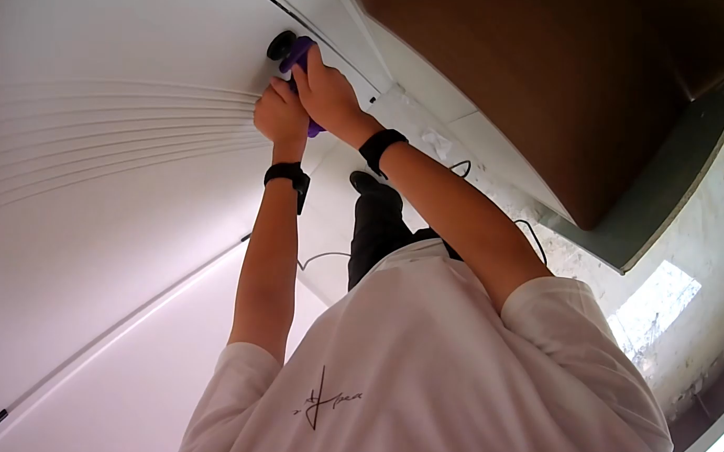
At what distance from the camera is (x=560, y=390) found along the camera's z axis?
173mm

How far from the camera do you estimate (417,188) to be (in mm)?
394

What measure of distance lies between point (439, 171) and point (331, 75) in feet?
0.664

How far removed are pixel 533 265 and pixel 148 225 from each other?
0.758 metres

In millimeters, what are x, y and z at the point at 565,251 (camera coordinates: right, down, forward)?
(1001, 122, 1356)

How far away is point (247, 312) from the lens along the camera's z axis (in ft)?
1.201

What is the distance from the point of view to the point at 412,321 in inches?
12.67

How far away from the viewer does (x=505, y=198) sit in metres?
1.338

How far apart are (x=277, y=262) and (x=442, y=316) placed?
21.8 centimetres

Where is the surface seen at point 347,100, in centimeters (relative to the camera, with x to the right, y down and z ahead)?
(-2.0, -17.4, 42.5)

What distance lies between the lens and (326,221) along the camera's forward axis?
1553 millimetres

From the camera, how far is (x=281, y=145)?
477 mm

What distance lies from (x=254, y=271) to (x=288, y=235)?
0.071 m

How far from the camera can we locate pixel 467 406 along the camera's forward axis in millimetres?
199

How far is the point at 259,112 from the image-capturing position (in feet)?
1.509

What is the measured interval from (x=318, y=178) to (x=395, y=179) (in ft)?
3.802

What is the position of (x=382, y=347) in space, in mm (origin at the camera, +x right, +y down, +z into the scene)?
(21, 116, 294)

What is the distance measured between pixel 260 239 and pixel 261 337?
13.5cm
